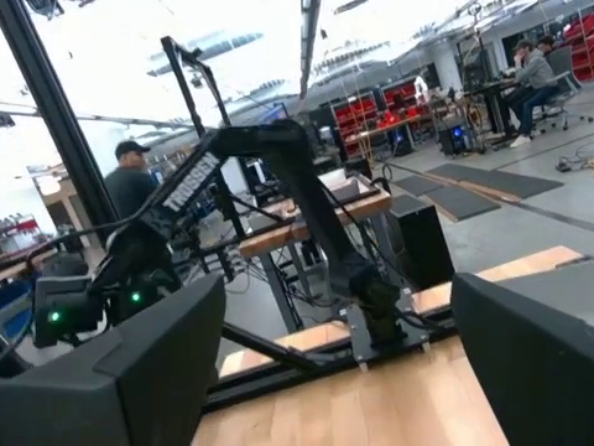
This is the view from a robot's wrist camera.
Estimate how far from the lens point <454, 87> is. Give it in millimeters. Approximately 5198 millimeters
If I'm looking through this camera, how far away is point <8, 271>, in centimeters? Approximately 342.6 centimeters
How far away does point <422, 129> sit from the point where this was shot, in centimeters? Approximately 568.7 centimeters
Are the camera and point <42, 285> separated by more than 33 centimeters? Yes
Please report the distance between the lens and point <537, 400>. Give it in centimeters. Approximately 7.2 centimeters
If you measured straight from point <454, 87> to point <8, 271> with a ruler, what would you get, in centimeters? Approximately 537.3 centimeters
